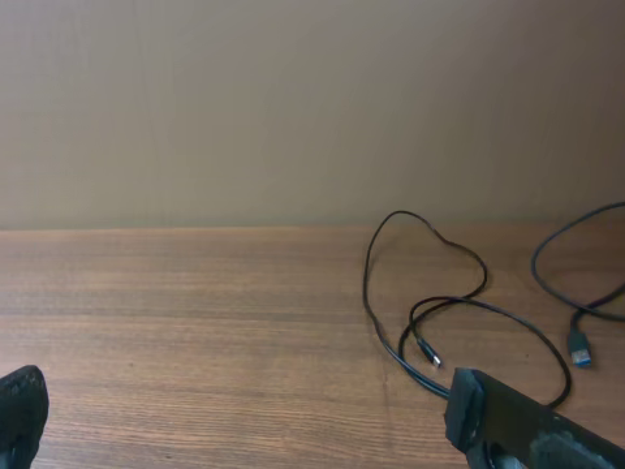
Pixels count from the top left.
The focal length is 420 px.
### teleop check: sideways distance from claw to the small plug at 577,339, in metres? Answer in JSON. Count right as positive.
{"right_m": 0.282}

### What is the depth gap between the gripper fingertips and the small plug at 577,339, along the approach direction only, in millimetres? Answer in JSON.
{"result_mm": 225}

